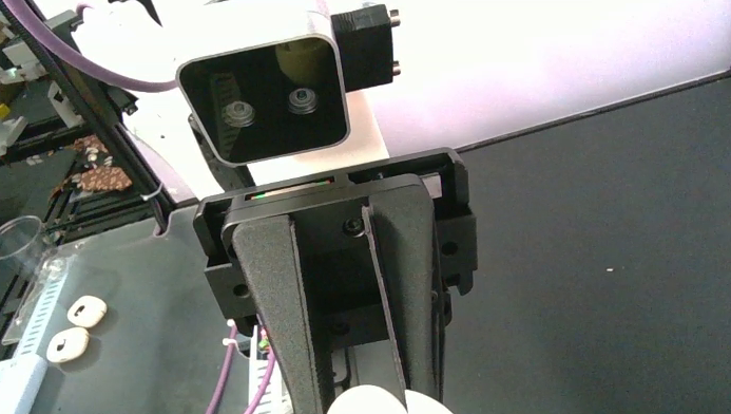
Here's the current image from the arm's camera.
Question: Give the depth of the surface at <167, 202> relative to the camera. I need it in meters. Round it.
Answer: 0.78

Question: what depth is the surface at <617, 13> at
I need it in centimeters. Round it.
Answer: 71

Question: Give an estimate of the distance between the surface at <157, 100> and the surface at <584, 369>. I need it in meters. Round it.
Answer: 0.49

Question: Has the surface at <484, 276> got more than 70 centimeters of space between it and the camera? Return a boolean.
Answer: False

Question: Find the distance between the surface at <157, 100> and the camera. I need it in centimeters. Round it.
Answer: 43

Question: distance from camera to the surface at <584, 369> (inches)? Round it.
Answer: 18

